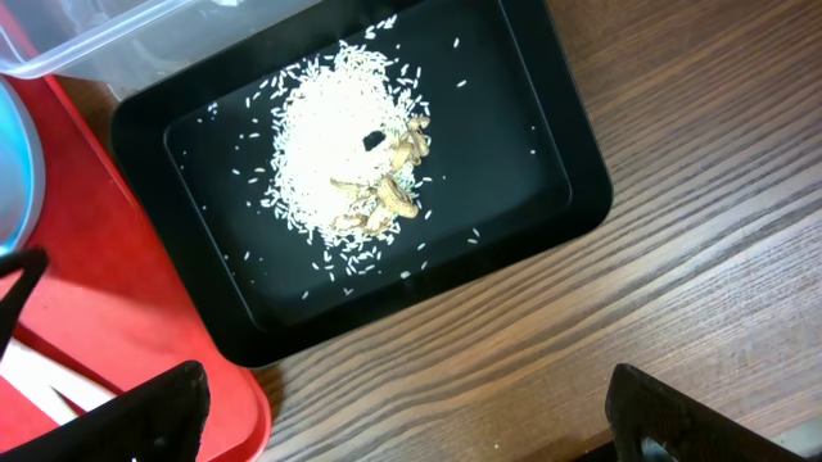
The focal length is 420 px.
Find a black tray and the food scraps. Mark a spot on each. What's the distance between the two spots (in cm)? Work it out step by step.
Black tray: pixel (514, 77), depth ~ 27.6 cm
Food scraps: pixel (341, 154), depth ~ 28.1 cm
Difference across the image ~ 12.6 cm
Depth difference = 28.1 - 27.6 = 0.5 cm
Distance = sqrt(difference across the image**2 + depth difference**2) = sqrt(12.6**2 + 0.5**2) = 12.6 cm
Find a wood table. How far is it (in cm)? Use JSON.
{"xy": [694, 231], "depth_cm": 29.1}
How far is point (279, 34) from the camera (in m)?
0.247
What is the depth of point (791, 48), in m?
0.272
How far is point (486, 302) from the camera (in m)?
0.302
